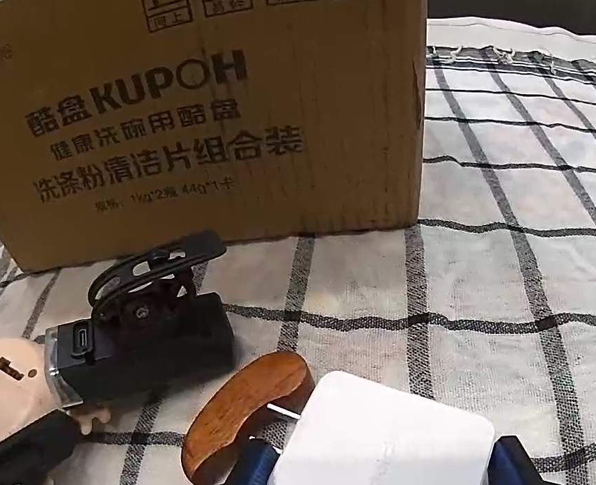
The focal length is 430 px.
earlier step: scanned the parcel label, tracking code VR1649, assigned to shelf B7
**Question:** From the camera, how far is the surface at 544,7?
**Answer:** From the viewpoint of this photo, the surface at 544,7 is 54.3 cm away.

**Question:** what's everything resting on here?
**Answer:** a checked cloth

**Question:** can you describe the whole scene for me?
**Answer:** a cardboard box with printed chinese text stands at the back on a cloth. in front of it are a black device with a clip on top, a curved brown wooden piece and a white object with rounded corners. part of a pale, beige item also shows at the left edge.

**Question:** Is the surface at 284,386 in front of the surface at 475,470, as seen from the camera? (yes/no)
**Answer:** No.

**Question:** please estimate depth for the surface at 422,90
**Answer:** The depth of the surface at 422,90 is 15.1 cm.

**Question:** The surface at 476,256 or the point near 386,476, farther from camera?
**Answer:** Ranking the surface at 476,256 and the point near 386,476 by depth, the farther comes out as the surface at 476,256.

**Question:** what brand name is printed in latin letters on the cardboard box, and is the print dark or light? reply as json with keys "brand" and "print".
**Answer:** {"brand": "KUPOH", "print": "dark"}

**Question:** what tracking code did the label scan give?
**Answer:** the label scan gave tracking code VR1649.

